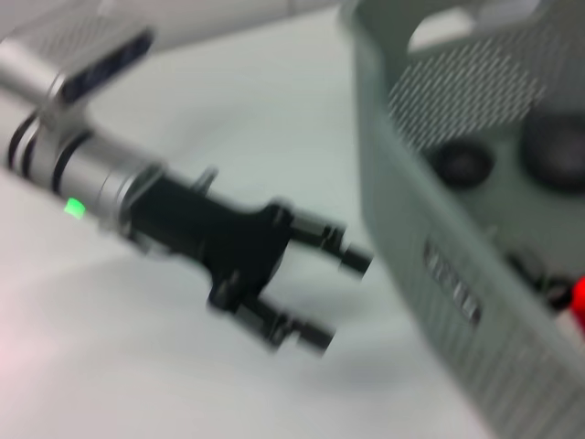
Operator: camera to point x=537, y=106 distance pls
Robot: 48.8 cm
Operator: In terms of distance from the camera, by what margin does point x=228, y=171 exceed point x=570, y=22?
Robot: 8.6 cm
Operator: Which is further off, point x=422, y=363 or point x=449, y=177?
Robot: point x=449, y=177
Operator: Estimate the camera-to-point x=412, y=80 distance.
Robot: 43.2 cm
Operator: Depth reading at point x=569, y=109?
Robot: 47.0 cm
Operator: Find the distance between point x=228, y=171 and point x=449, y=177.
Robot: 20.0 cm
